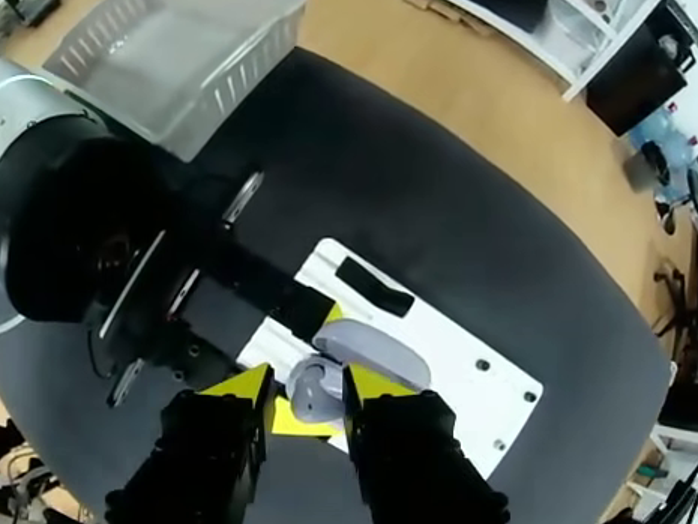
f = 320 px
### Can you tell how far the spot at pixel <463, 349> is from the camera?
28.9 cm.

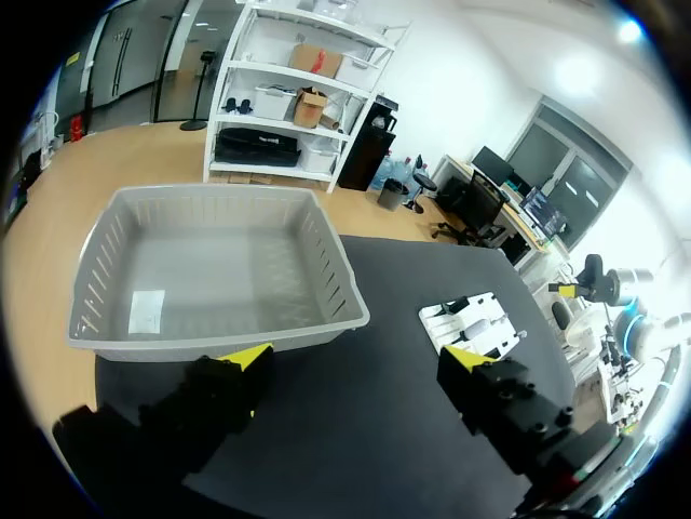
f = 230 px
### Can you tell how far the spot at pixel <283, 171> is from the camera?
175.7 cm.

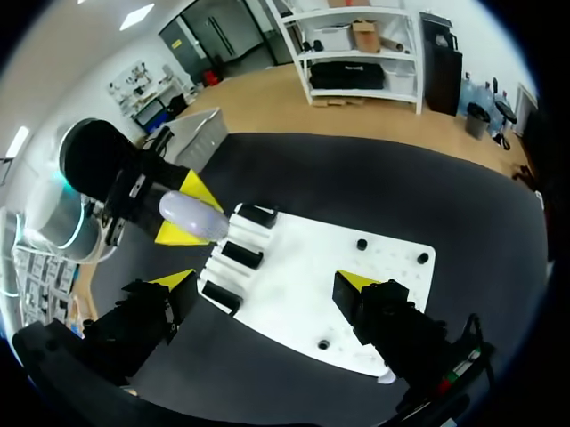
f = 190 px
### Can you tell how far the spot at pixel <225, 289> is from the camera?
21.7 cm.

